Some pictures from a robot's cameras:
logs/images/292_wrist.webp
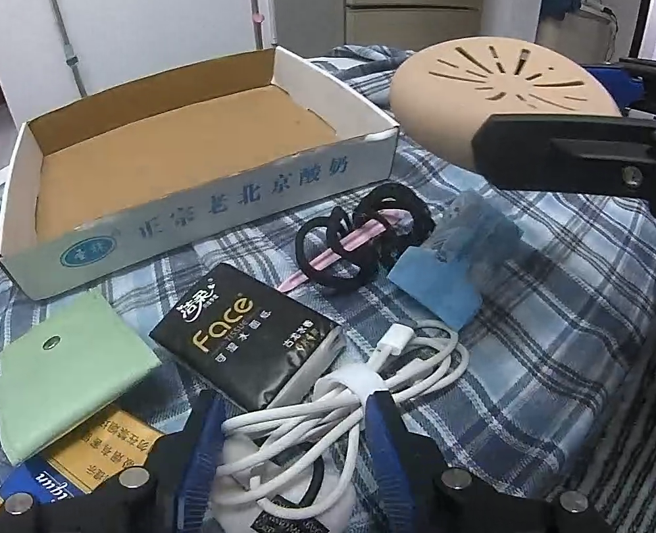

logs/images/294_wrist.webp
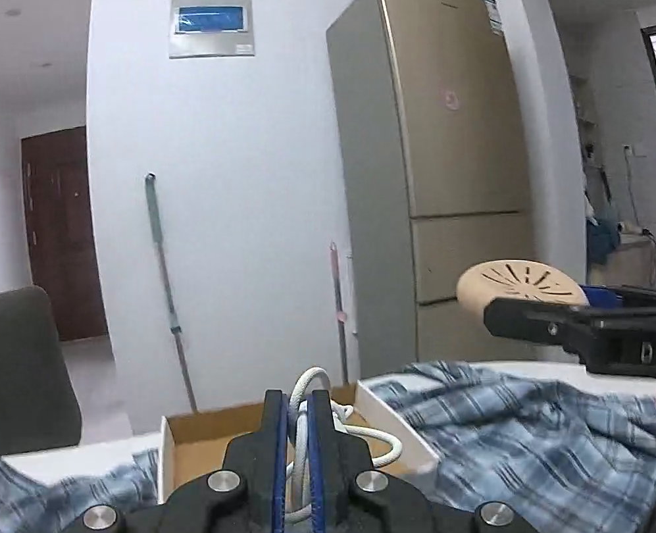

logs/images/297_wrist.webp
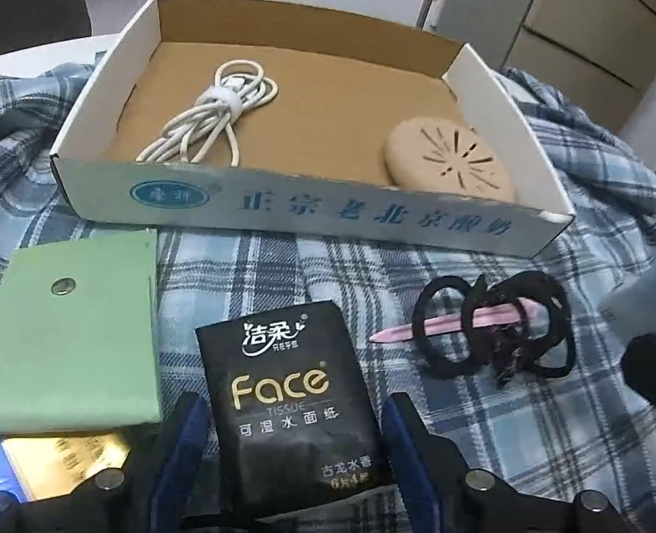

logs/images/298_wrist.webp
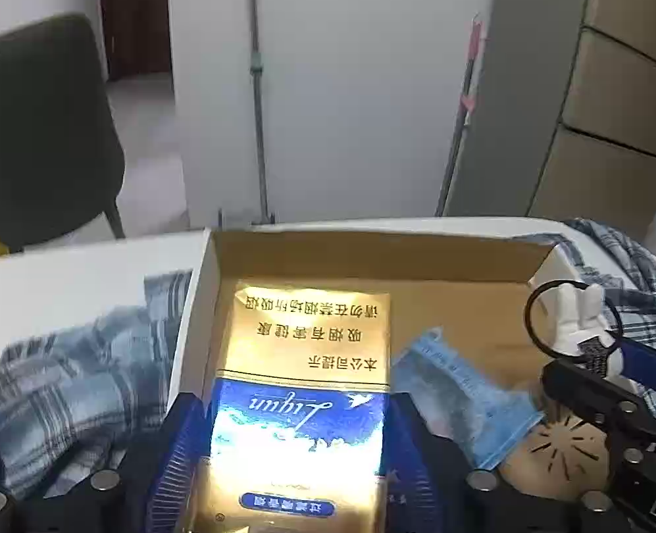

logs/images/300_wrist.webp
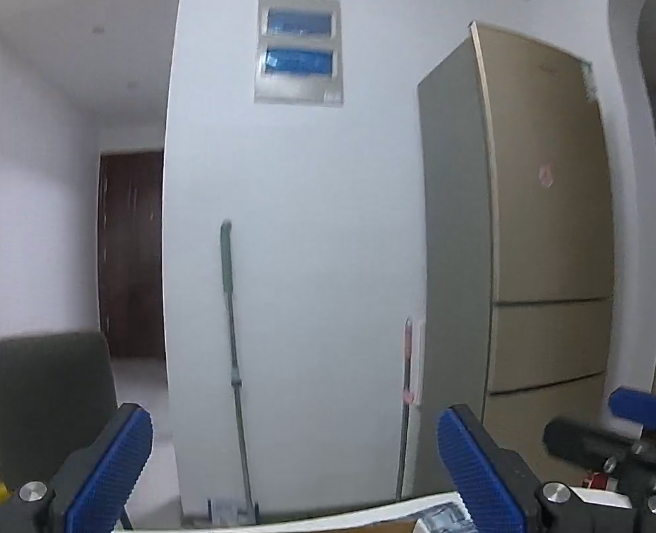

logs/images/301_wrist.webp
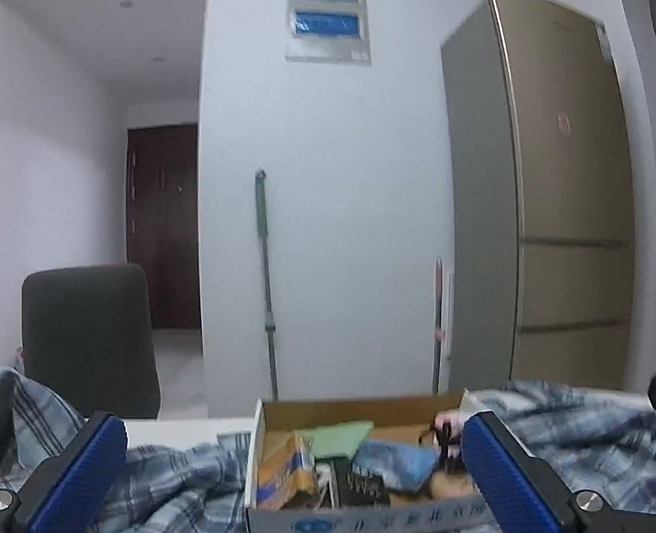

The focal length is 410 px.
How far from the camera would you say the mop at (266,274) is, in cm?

Around 142.9 cm.

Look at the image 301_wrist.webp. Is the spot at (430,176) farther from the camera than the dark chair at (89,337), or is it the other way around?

The spot at (430,176).

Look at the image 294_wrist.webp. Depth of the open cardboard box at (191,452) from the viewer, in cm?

Around 40.1 cm.

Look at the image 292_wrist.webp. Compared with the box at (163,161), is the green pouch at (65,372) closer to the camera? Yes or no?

Yes.

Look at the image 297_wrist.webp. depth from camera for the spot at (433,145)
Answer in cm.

Around 21.9 cm.

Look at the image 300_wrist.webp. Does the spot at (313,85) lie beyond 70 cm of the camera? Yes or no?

Yes.

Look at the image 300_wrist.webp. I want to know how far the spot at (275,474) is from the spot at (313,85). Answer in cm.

Around 148.6 cm.

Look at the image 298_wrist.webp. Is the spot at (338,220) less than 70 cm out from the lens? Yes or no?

No.

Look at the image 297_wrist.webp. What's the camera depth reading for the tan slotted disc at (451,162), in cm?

Around 21.6 cm.

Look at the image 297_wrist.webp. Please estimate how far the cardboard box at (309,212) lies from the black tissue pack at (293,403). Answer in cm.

Around 8.2 cm.

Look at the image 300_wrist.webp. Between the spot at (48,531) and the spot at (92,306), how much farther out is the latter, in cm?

Around 348.6 cm.

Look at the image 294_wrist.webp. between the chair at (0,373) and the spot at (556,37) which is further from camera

The spot at (556,37).

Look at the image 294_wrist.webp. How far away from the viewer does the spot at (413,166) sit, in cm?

Around 111.7 cm.

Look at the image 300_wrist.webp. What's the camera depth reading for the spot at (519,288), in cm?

Around 102.6 cm.

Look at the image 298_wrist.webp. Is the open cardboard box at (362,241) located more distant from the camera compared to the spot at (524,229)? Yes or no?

No.

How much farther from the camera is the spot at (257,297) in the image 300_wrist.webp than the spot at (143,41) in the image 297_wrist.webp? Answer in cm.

117.6 cm.

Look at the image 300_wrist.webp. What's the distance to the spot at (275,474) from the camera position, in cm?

Around 141.0 cm.

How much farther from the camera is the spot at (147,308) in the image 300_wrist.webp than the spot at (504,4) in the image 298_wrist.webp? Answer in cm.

280.5 cm.

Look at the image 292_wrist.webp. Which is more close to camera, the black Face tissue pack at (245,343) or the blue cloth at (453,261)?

The black Face tissue pack.

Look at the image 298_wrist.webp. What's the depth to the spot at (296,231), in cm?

Around 23.8 cm.

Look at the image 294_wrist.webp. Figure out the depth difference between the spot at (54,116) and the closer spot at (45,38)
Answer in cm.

Around 125.6 cm.

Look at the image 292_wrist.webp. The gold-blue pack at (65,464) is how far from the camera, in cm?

Around 10.8 cm.

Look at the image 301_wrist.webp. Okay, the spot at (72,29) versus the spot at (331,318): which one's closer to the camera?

The spot at (331,318).

